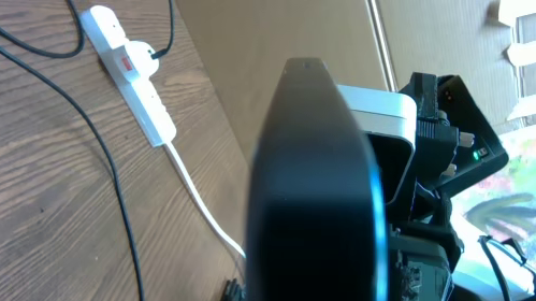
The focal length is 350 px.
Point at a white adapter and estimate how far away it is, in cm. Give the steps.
Position in the image: (130, 65)
Endpoints: (116, 83), (157, 59)
Size in the image = sqrt((157 - 116)^2 + (83 - 59)^2) = 48 px
Physical size: about 6.8 cm
Depth = focal length * physical size / size in the image = 350 * 6.8 / 48 = 49.6 cm
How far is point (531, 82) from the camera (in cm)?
89.5
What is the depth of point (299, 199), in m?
0.043
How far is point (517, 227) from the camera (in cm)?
110.3
